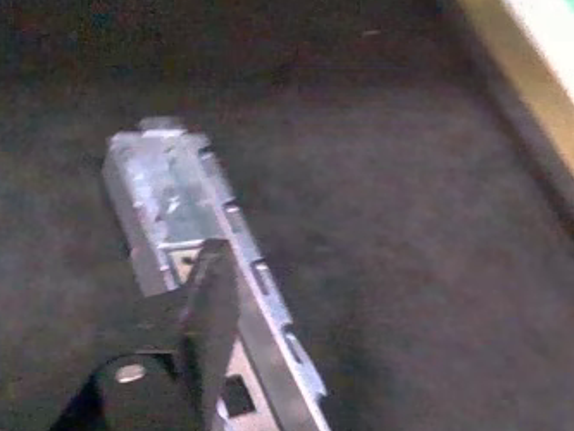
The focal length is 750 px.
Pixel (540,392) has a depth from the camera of 12.1 inches.
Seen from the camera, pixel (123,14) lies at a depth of 14.4 inches.
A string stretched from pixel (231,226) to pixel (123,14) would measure 5.4 inches.
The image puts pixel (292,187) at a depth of 13.0 inches.
